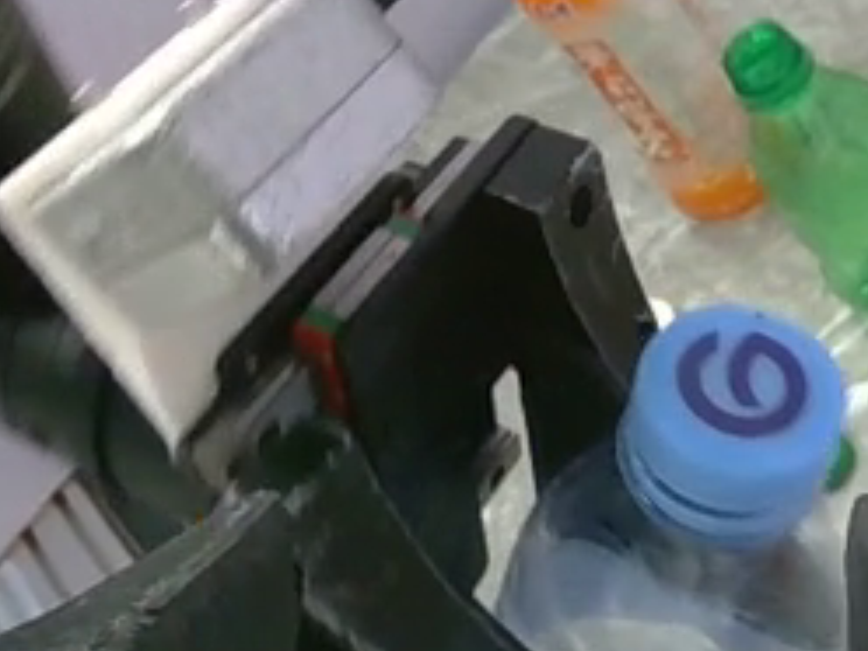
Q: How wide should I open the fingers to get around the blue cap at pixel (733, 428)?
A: 1.2 in
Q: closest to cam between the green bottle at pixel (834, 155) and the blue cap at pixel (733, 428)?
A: the blue cap
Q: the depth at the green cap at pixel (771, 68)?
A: 19.4 in
